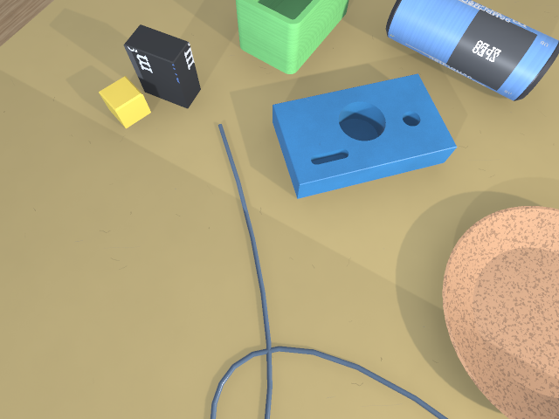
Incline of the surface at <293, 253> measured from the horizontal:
0 degrees
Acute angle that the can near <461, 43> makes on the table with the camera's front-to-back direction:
57 degrees
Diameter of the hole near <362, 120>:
0.04 m
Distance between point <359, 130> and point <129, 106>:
0.19 m
